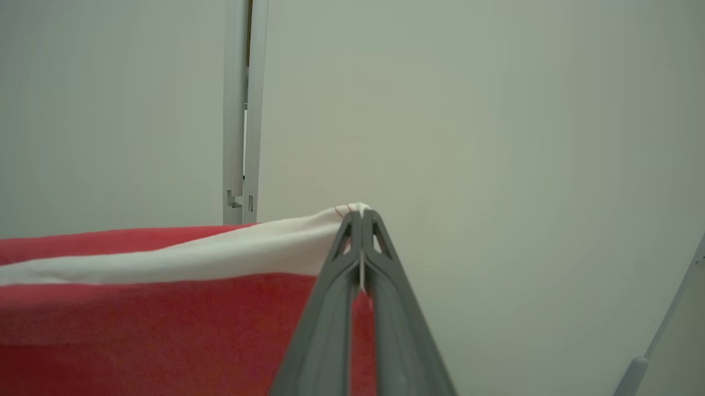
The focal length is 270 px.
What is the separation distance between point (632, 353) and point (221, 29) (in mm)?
1155

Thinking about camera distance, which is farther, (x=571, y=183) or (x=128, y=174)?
(x=128, y=174)

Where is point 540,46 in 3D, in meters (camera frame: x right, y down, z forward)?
(0.341, -0.275, 0.484)

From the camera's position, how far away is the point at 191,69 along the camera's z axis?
532 millimetres

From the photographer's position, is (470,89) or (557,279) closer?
(470,89)

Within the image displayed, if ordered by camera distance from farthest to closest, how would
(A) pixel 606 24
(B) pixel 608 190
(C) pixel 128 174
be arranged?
(C) pixel 128 174 → (B) pixel 608 190 → (A) pixel 606 24

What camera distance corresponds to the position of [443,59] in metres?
0.50

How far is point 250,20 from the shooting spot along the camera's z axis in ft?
1.65

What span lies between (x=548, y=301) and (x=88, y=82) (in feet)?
3.62

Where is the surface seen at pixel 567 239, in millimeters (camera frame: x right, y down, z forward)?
(448, 88, 559)

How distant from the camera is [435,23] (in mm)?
486

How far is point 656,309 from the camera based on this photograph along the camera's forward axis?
23.04 inches

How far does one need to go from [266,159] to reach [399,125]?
10.88 inches

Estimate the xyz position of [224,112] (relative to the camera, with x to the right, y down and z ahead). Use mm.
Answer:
(-261, -173, 551)

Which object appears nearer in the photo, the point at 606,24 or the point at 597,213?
the point at 606,24

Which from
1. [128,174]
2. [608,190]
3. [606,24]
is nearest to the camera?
[606,24]

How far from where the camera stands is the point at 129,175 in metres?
0.59

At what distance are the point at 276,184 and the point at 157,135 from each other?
27.6 centimetres

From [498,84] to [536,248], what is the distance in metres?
0.35

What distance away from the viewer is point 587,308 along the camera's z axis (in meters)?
0.59

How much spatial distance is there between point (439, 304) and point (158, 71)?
0.77 m

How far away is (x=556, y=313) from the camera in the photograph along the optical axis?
598 millimetres

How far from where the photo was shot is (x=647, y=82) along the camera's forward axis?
0.48 metres
